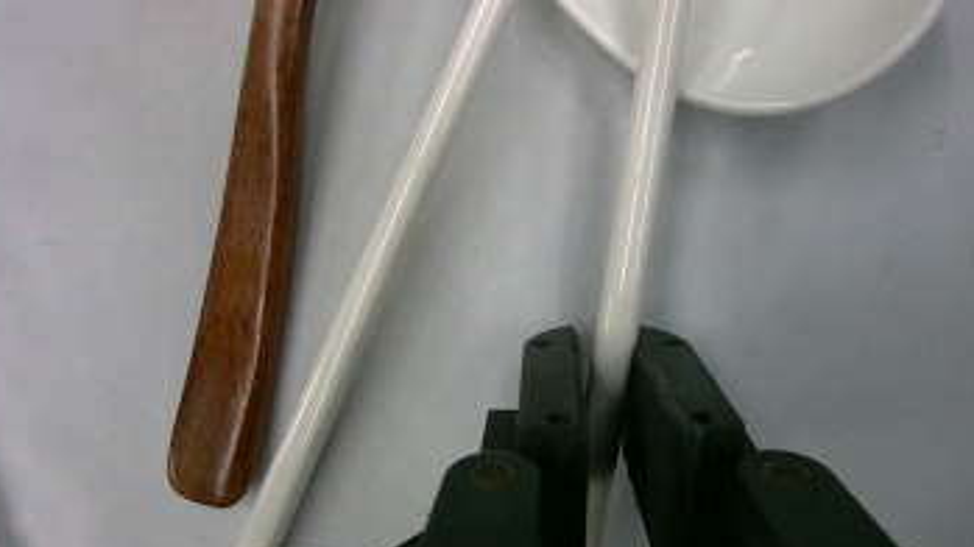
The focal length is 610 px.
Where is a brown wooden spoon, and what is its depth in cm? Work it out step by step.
Position in the image: (221, 420)
Endpoints: (215, 244), (292, 259)
Apparent size = sqrt((292 - 215)**2 + (259 - 244)**2) = 78 px
True size ~ 1.4 cm
Distance = focal length * true size / apparent size = 610 * 1.4 / 78 = 10.9 cm
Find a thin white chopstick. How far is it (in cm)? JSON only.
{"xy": [336, 364], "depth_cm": 11.6}
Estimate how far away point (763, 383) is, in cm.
10.7
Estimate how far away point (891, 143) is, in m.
0.099
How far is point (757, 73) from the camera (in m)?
0.088
